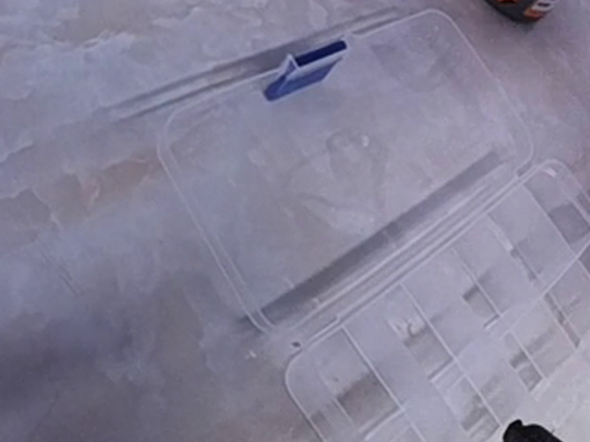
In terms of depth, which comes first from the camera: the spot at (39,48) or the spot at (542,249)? the spot at (39,48)
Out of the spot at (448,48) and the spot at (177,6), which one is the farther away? the spot at (448,48)
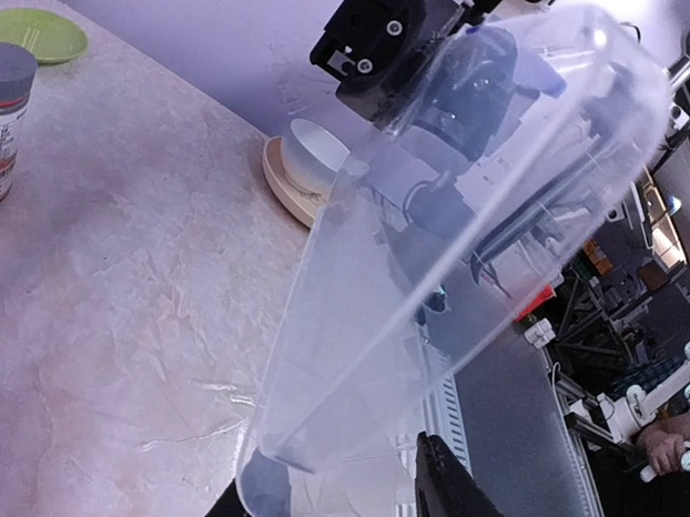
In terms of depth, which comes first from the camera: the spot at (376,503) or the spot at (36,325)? the spot at (36,325)
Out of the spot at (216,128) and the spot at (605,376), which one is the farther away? the spot at (605,376)
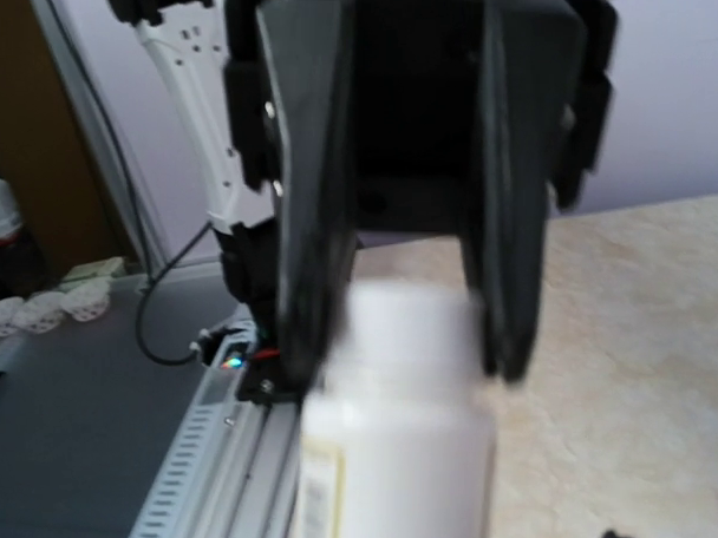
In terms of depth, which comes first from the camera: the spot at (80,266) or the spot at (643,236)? the spot at (643,236)
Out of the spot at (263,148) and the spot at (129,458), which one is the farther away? the spot at (129,458)
